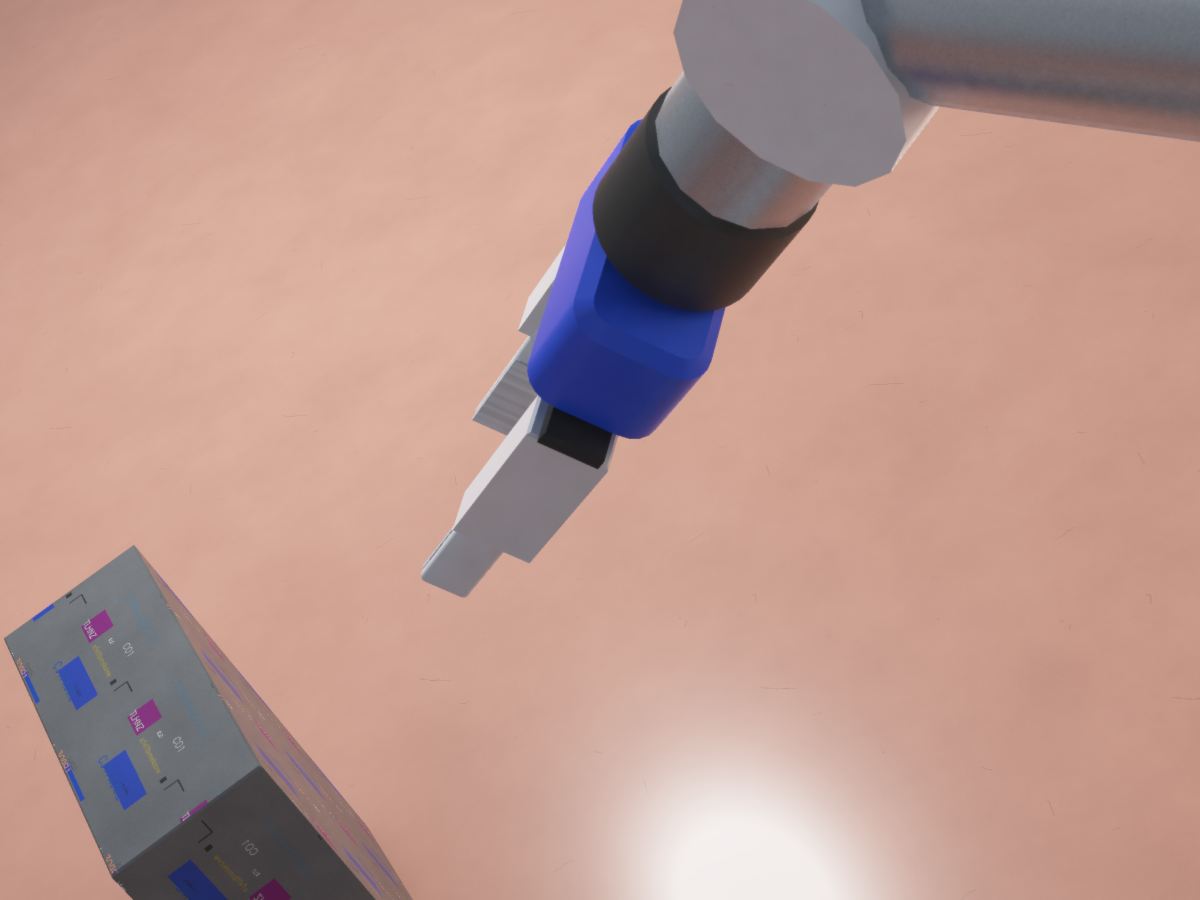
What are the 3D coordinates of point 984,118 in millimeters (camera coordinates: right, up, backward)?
(206, 177, -1206)

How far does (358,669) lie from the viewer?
1.110 m

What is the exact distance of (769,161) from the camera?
1.882ft

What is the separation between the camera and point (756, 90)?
55.4cm

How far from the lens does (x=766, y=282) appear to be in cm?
118.7

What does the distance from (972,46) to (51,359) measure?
3.441ft

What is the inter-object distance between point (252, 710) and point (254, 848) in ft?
0.340

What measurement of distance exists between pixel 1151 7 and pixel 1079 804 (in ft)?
1.632

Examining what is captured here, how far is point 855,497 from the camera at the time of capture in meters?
1.047

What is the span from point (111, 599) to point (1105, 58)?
54.1 centimetres

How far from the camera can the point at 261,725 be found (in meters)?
0.884

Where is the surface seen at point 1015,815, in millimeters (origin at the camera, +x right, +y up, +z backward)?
(163, -144, -885)

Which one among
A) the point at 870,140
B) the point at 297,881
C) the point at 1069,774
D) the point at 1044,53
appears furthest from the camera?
the point at 1069,774

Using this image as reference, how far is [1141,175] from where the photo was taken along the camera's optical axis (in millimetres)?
1120

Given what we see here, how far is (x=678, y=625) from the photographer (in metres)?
1.037

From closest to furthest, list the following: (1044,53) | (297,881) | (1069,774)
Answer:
1. (1044,53)
2. (297,881)
3. (1069,774)

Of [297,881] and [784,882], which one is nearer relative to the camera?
[297,881]

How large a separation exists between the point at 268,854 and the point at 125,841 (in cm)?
5.1

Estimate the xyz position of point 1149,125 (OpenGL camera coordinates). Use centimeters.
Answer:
(11.2, 6.6, -46.0)

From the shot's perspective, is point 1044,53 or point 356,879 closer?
point 1044,53

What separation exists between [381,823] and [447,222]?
0.451 m

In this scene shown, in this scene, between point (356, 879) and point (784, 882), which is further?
point (784, 882)

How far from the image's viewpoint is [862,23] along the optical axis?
518mm
